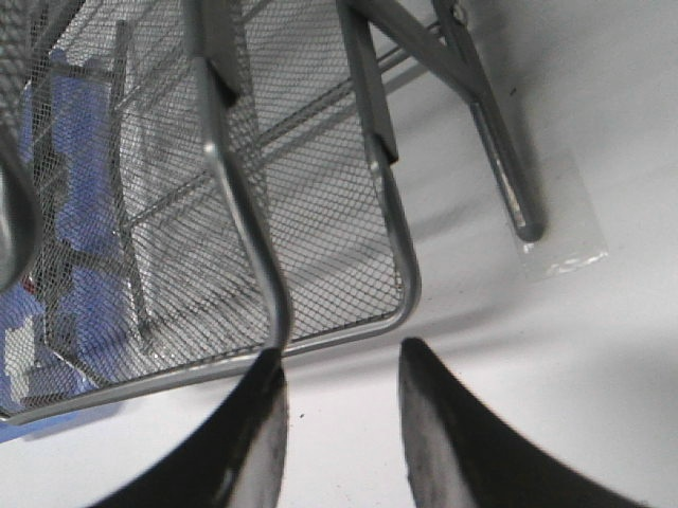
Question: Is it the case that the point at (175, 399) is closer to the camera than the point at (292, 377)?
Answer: Nope

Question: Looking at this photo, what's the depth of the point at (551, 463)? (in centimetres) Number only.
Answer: 6.7

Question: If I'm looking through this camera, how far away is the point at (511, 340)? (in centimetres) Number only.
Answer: 19.8

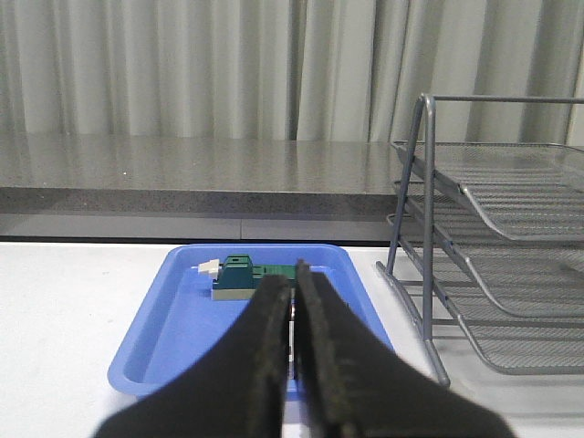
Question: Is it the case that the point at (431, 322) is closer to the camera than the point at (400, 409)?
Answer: Nope

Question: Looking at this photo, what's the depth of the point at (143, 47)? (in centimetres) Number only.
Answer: 122.3

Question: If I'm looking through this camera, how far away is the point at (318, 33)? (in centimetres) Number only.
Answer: 122.7

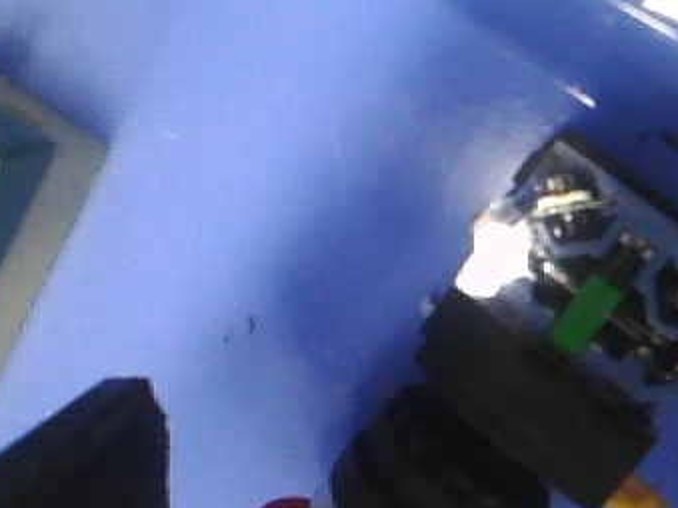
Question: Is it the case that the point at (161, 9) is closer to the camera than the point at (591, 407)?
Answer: Nope

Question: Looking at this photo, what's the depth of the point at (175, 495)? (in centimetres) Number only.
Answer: 18.0

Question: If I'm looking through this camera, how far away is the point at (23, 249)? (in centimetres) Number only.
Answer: 16.9

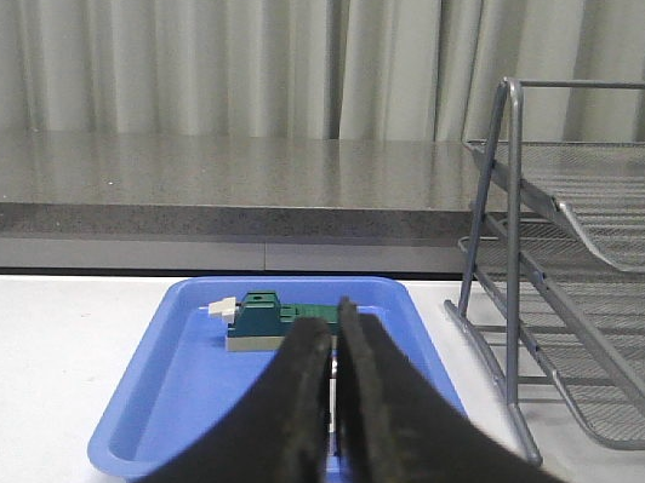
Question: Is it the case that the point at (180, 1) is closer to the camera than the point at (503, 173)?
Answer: Nope

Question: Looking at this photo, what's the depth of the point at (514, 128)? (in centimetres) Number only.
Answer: 46.0

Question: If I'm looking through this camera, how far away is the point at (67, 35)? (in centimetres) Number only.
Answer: 122.5

